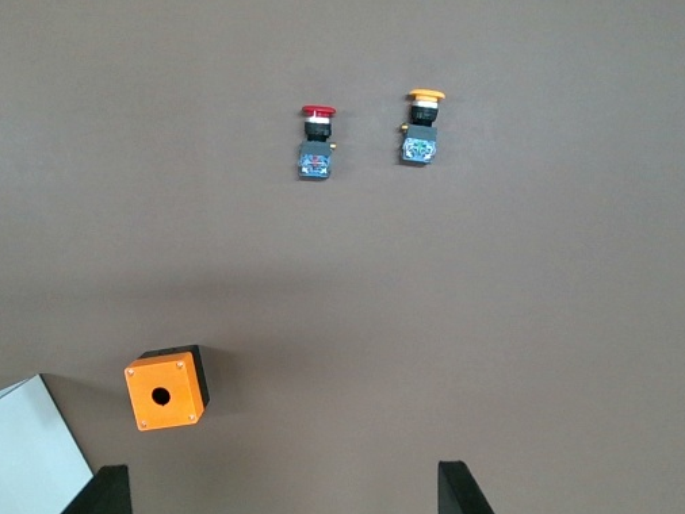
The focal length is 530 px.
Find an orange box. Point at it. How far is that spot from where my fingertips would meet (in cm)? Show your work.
Where the fingertips would meet: pixel (284, 472), depth ≈ 16.4 cm
Orange box: pixel (169, 395), depth ≈ 60.5 cm
Ahead = object depth − fingertip depth = 60.5 − 16.4 = 44.1 cm
Right of the fingertips ≈ -16.1 cm
Down from the fingertips ≈ 7.2 cm
Distance = √(ahead² + right² + down²) = √(44.1² + (-16.1)² + 7.2²) = 47.5 cm
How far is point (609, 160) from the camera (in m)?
0.597
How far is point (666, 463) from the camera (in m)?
0.663
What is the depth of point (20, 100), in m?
0.605
